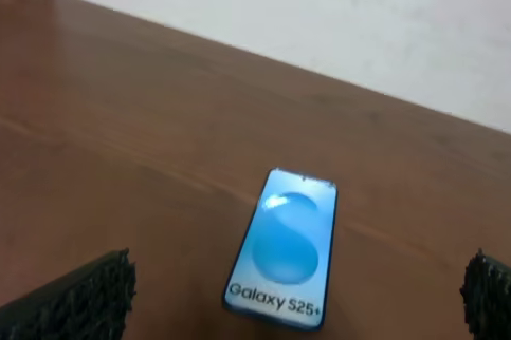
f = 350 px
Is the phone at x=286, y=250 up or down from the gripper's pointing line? down
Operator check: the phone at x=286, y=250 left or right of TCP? left
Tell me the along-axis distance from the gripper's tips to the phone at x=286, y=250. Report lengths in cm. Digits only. 14.9
